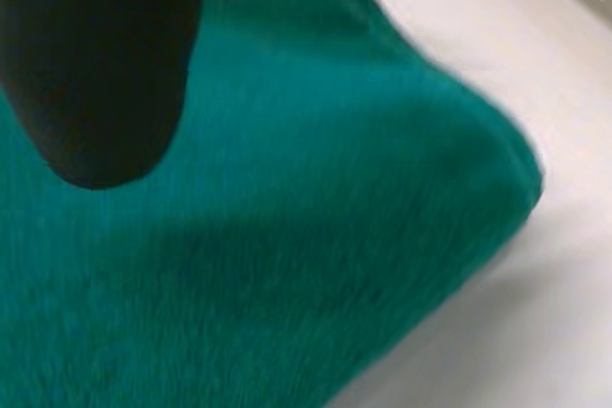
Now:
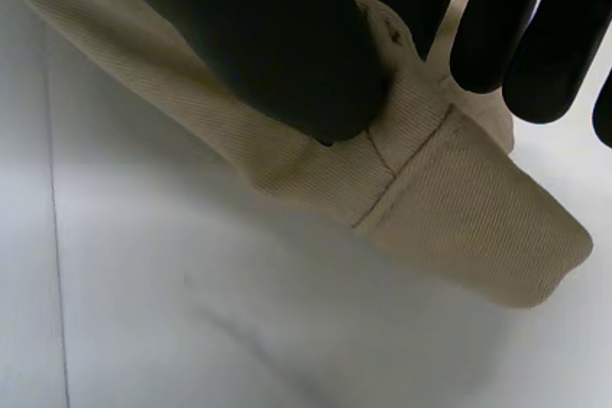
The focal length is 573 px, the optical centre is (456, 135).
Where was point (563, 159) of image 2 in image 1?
out of view
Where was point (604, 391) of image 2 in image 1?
out of view
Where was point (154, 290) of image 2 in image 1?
out of view
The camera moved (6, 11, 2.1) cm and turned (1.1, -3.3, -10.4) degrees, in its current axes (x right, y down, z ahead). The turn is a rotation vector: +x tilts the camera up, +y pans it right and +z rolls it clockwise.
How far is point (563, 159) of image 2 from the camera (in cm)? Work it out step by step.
Same point in image 1: out of view, so can't triangulate
Depth by eye ≈ 25.0 cm
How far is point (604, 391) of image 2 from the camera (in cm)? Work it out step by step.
Same point in image 1: out of view, so can't triangulate
Depth by eye ≈ 16.5 cm
